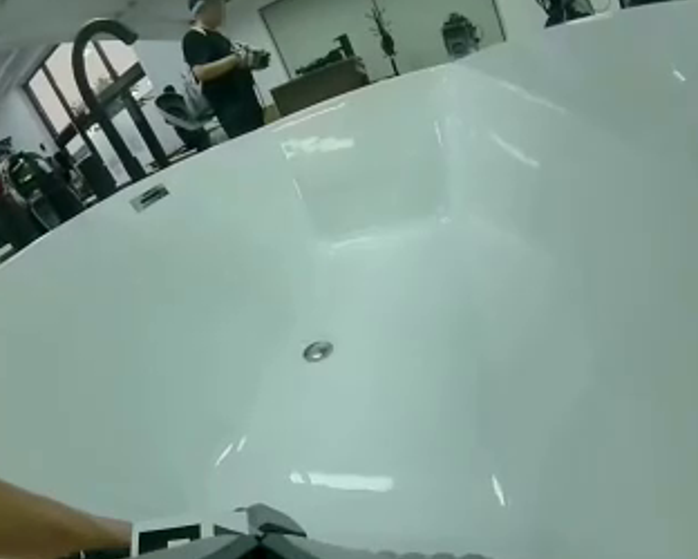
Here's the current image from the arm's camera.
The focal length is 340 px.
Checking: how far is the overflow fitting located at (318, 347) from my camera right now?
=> The distance from the camera to the overflow fitting located at (318, 347) is 76.2 cm.
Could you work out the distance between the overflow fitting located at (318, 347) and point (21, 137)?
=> The distance from the overflow fitting located at (318, 347) to point (21, 137) is 978.7 cm.
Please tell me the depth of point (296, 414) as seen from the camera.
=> Point (296, 414) is at a depth of 60.2 cm.
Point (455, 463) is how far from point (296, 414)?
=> A straight line from point (296, 414) to point (455, 463) would be 30.5 cm long.
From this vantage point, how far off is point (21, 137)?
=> In camera coordinates, point (21, 137) has a depth of 575.8 cm.
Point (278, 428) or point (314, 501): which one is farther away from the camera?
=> Between point (278, 428) and point (314, 501), the more distant from the lens is point (278, 428).
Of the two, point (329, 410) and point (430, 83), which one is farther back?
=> Given point (329, 410) and point (430, 83), the farther one from the lens is point (430, 83).
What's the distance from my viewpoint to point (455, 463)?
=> Point (455, 463) lies at roughly 44.0 cm from the camera.
